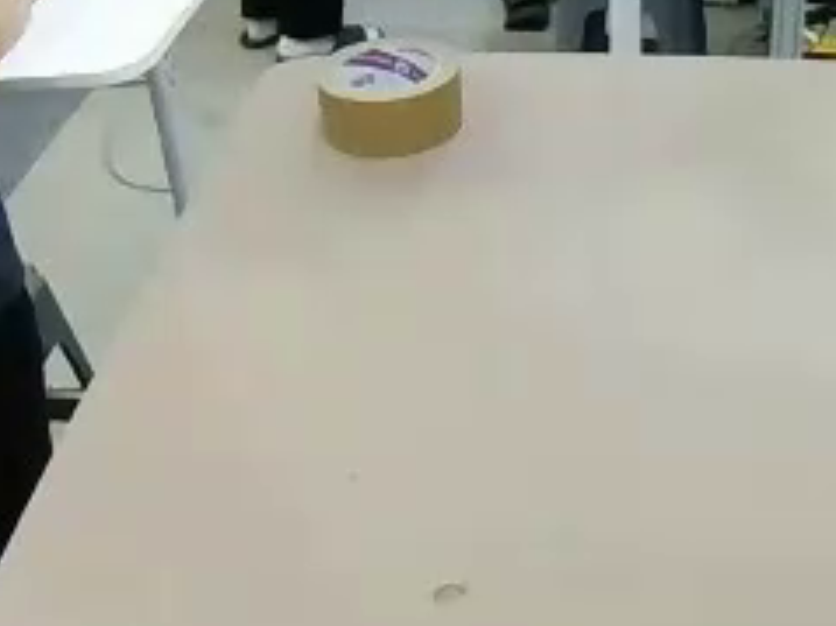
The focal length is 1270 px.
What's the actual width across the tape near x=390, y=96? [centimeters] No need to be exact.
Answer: 10 cm
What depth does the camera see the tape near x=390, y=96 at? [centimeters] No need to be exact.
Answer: 91 cm
